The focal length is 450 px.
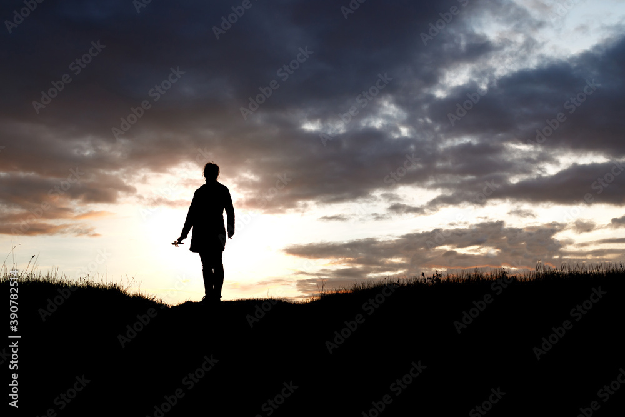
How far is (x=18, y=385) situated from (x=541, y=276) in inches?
458

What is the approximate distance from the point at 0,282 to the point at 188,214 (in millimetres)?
4665

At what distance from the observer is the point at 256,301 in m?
12.4

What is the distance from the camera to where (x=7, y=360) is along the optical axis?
24.2ft

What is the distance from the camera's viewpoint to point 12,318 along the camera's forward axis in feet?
28.8

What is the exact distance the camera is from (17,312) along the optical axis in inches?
356

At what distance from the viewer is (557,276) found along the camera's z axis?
1166cm

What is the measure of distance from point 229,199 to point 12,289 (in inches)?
211

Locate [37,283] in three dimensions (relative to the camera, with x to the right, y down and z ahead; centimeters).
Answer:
(-694, 189, 1137)

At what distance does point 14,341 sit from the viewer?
7.96m

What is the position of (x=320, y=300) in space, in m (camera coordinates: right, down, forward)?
(0.23, 2.71, 13.32)

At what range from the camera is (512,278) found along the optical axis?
11.8m

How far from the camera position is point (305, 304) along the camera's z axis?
1270cm

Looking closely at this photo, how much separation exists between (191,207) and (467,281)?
7677 millimetres

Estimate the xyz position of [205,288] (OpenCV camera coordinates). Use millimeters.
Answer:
(-2718, 2041, 11508)

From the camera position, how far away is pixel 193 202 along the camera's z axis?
11.9 m
